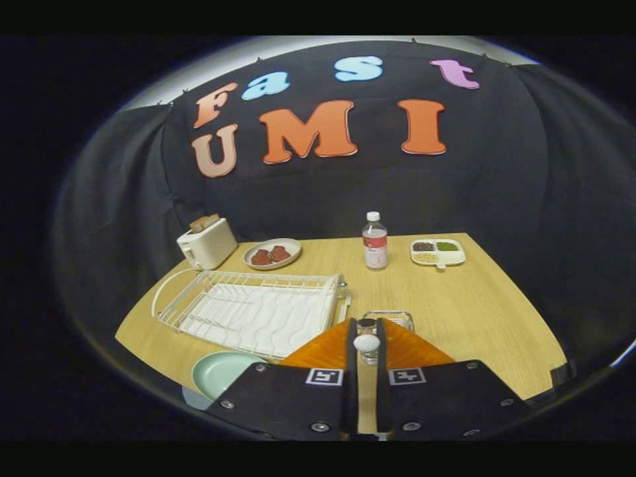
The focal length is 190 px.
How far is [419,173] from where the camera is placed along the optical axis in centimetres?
57.2

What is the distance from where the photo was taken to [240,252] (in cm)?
69.4

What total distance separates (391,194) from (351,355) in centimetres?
61.7

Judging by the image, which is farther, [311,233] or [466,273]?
[311,233]

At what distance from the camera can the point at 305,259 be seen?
0.601 m

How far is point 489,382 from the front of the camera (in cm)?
3.6

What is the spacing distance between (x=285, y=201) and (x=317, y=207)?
0.125m

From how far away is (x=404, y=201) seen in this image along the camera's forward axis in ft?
2.013

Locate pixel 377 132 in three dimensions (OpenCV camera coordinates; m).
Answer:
(0.188, -0.369, 0.559)

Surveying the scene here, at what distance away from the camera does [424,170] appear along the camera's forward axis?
0.564 meters

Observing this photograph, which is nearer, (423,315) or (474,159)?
(423,315)

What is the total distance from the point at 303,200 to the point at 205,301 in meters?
0.469

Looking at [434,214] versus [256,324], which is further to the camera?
[434,214]

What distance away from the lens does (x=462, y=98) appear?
420 millimetres

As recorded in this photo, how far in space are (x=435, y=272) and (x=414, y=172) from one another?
36.1 centimetres

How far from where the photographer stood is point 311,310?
0.391 m

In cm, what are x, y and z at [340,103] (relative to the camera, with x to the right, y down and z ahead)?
(5.2, -47.0, 54.4)
